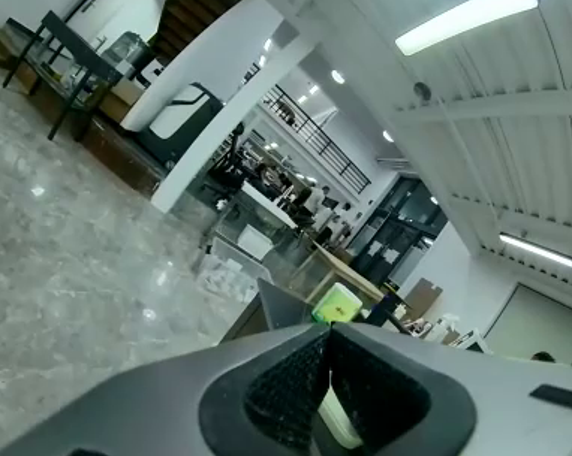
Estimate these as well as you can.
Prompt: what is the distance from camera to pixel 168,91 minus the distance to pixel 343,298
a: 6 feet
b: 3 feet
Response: a: 6 feet

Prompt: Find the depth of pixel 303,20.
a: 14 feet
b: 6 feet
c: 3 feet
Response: b: 6 feet

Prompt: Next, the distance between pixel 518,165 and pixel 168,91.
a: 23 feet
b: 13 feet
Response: b: 13 feet

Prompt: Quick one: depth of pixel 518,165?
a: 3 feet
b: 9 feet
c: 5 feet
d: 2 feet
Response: c: 5 feet

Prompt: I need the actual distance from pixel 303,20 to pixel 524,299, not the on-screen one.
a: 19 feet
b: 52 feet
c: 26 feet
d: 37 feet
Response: a: 19 feet

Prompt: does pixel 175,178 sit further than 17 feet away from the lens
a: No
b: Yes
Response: a: No

